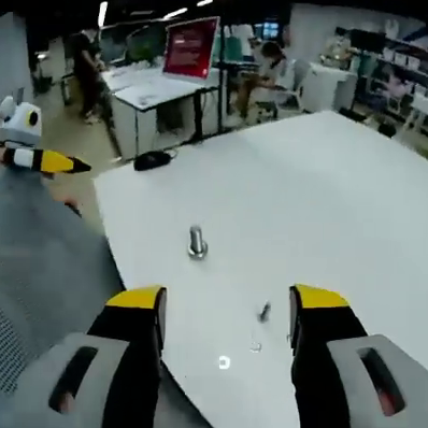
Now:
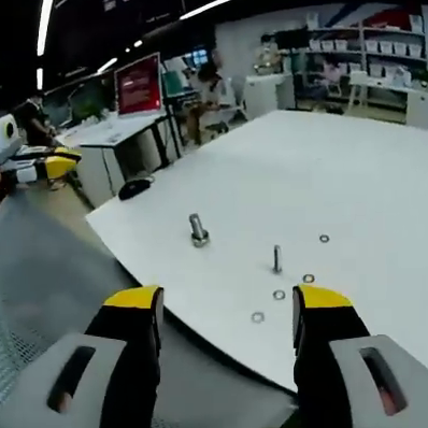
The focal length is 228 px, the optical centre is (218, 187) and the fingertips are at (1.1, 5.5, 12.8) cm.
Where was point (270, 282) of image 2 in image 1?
[253, 328]
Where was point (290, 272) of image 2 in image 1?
[274, 327]
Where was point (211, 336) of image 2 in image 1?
[176, 370]
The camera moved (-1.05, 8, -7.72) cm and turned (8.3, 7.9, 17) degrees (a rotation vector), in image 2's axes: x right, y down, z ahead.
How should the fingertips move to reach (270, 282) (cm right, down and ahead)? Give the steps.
Match in image 1: (253, 328)
Lens distortion: too large to triangulate
Estimated depth ≈ 34.4 cm
Right of the camera ≈ 8.5 cm
Down from the camera ≈ 15.6 cm
Offset = (right, down, depth) − fingertips = (8.5, 15.6, 34.4) − (1.1, 5.5, 12.8) = (7.4, 10.1, 21.6) cm
Between the fingers? no
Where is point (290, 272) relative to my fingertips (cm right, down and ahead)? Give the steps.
Match in image 1: (274, 327)
Lens distortion: too large to triangulate
Estimated depth ≈ 35.1 cm
Right of the camera ≈ 12.1 cm
Down from the camera ≈ 14.3 cm
Offset = (right, down, depth) − fingertips = (12.1, 14.3, 35.1) − (1.1, 5.5, 12.8) = (11.0, 8.8, 22.3) cm
Between the fingers? no
